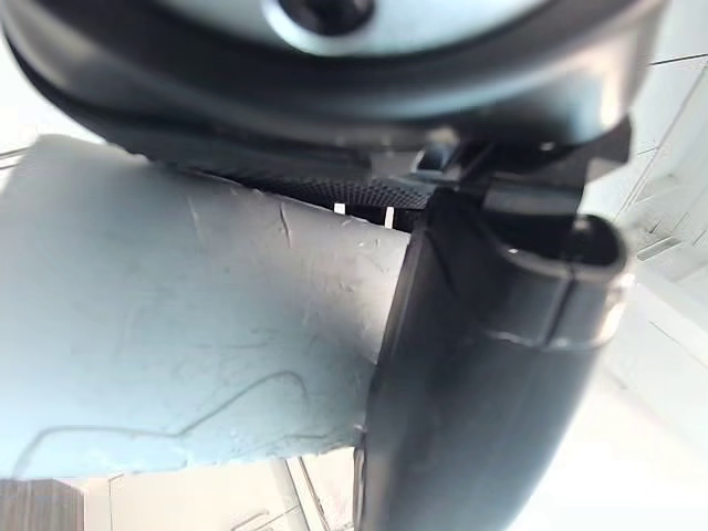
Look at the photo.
How much distance separates the camera from the surface at column 406, row 102 in centimeters?
Answer:
The camera is 4.5 cm from the surface at column 406, row 102.
distance the surface at column 110, row 172 and the surface at column 126, row 216
Measure in centimeters.
Answer:
Approximately 1.0 cm.
depth from camera for the surface at column 268, row 224
Measure in centimeters.
Answer:
7.8 cm or so.
depth from camera for the surface at column 126, row 216
Measure in centimeters.
Answer:
It's about 6.9 cm away.
What's the camera's distance to the surface at column 110, row 172 in centimeters?
Answer:
That's 6.9 cm.
Give me the depth of the surface at column 157, row 419. Measure in centimeters.
Answer:
It's 6.5 cm away.
I'd like to know the distance between the surface at column 129, row 215 and the surface at column 406, row 102. Measure in centimeters.
Answer:
About 6.0 cm, straight-line.
